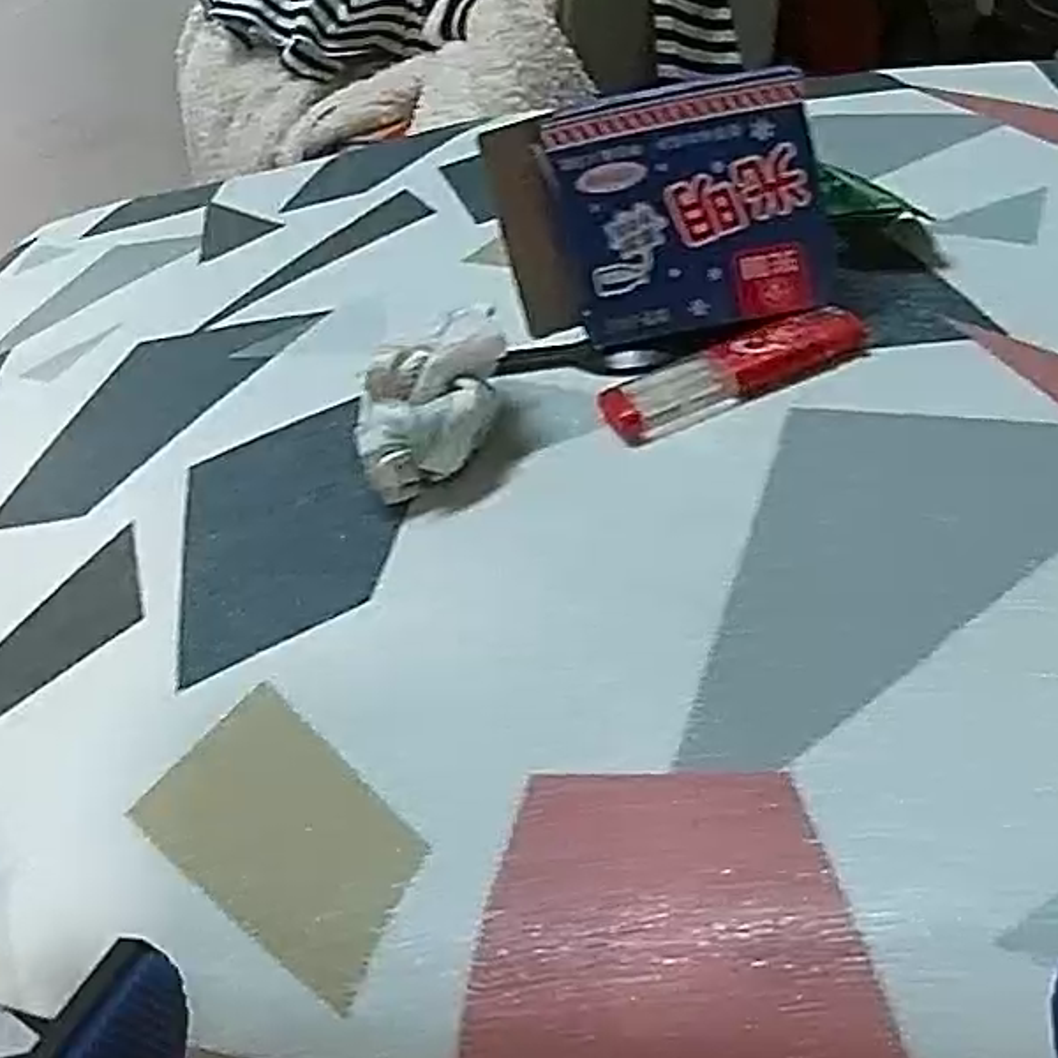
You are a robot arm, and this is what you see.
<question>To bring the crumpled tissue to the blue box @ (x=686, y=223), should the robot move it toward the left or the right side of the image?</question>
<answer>right</answer>
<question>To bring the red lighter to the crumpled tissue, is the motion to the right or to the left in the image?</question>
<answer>left</answer>
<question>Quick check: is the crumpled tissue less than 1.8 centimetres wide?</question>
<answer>no</answer>
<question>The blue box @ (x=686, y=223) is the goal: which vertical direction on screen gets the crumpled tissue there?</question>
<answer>up</answer>
